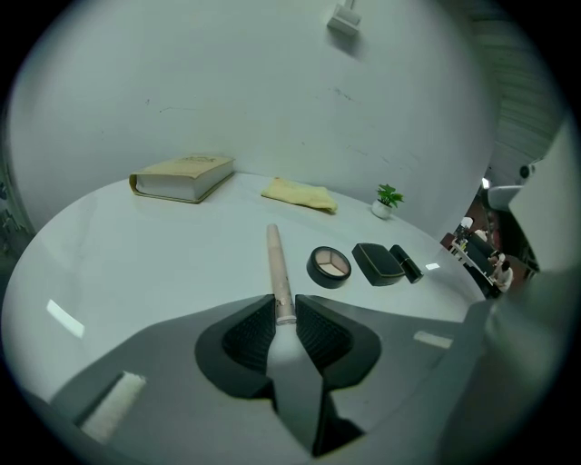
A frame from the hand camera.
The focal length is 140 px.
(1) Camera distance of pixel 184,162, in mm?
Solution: Approximately 248 millimeters.
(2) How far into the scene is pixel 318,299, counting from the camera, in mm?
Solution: 95 millimeters from the camera.
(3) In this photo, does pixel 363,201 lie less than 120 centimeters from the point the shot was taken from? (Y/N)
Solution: Y
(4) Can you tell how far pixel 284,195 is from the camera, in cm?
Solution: That's 29.4 centimeters.
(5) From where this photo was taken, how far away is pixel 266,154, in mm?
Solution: The camera is 388 millimeters from pixel 266,154.
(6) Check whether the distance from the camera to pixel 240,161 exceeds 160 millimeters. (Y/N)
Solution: Y
